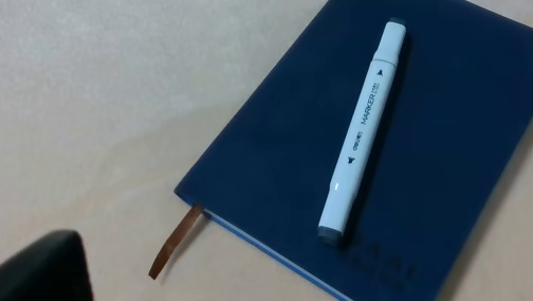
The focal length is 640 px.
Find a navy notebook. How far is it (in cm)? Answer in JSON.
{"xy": [476, 71], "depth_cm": 39.7}
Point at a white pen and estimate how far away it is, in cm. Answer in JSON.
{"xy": [347, 177], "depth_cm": 34.7}
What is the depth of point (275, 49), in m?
0.419
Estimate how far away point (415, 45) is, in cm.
40.7
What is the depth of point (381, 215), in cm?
34.9
